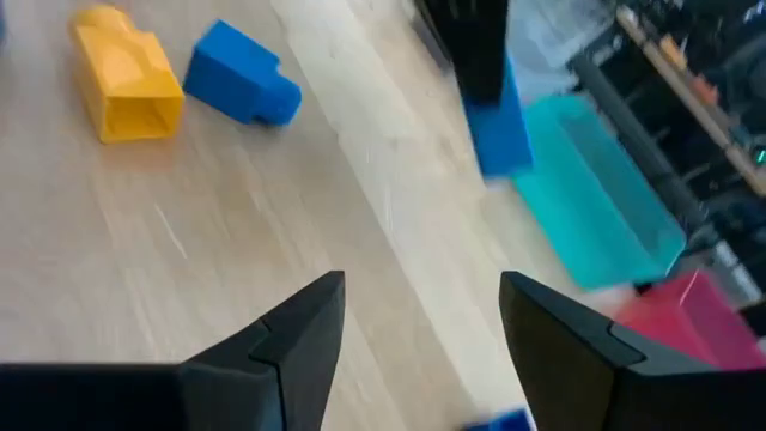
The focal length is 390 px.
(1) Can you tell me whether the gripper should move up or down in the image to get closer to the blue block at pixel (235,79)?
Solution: up
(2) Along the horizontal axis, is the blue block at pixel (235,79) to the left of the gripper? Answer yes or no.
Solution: yes
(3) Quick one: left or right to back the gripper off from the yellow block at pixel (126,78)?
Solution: right
